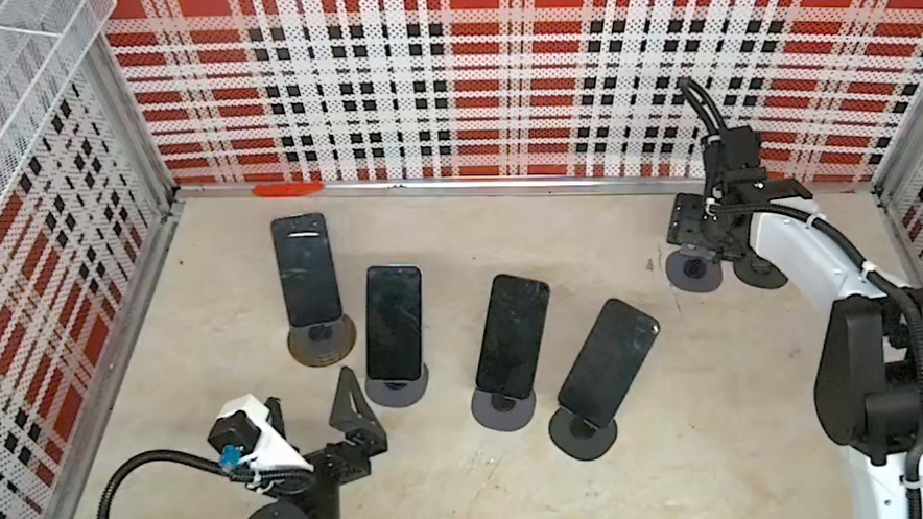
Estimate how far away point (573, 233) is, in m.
1.185
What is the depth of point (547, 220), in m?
1.220
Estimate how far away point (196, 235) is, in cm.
118.8
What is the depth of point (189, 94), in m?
1.139
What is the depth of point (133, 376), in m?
1.027
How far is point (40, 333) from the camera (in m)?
0.956
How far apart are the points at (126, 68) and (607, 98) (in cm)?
70.3
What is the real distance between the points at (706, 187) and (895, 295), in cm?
26.5
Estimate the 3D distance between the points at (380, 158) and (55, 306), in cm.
52.1
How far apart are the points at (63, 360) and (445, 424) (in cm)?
50.8
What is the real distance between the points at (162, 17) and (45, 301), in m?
0.403
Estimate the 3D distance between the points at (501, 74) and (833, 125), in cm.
52.6
